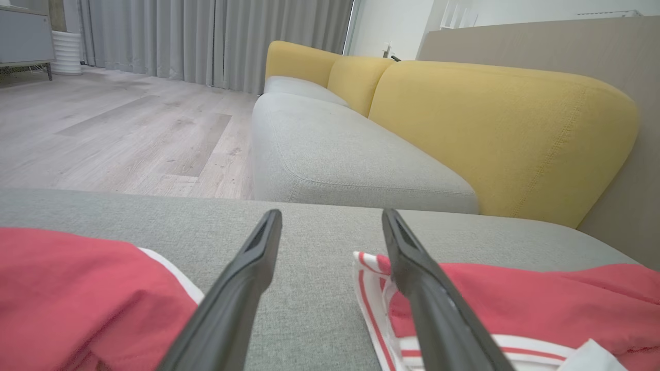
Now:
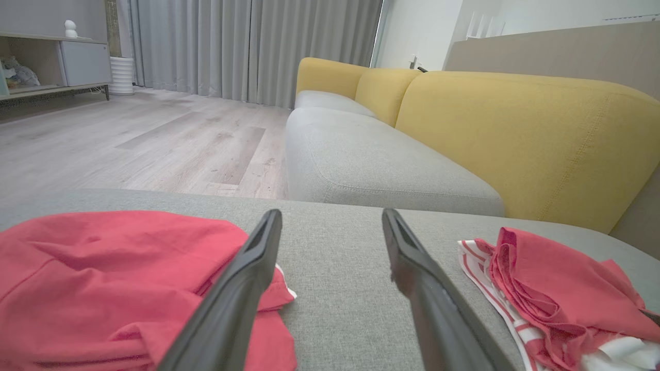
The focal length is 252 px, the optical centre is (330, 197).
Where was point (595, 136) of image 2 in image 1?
[571, 131]
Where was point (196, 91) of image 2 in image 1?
[154, 73]
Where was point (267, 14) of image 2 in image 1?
out of view
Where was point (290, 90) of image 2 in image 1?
[259, 75]
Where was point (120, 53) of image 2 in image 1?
[65, 28]
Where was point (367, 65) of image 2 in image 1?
[340, 51]
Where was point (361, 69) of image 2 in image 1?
[334, 56]
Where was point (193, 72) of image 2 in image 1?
[151, 51]
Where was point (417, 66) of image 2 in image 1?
[391, 55]
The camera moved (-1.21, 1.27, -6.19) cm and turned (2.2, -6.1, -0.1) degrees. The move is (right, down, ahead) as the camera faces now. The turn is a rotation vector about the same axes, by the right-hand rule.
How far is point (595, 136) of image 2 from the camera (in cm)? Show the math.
Same point in image 1: (571, 131)
Lens distortion: too large to triangulate
Depth by eye ~ 55.9 cm
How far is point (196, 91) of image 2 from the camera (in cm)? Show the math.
Same point in image 1: (154, 73)
Lens distortion: small
With the camera's turn undone = (154, 73) rotated by (-2.2, 6.1, 0.1) degrees = (194, 92)
Disparity in x = 194 - 196 = -2 px, too small to triangulate
Depth by eye ~ 323.7 cm
